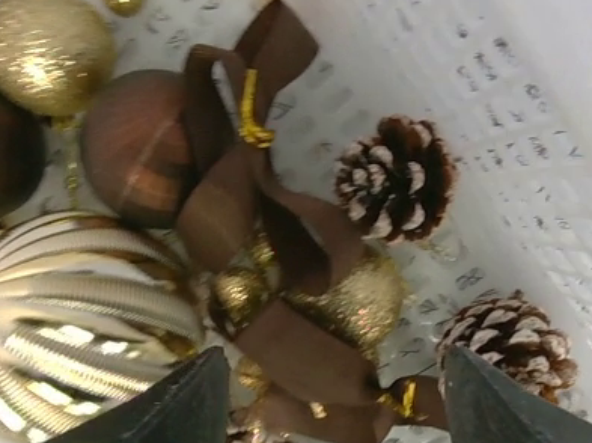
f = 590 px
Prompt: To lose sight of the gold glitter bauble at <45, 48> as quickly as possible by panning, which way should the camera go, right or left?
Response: right

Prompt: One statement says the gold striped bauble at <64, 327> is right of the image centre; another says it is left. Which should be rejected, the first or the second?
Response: the first

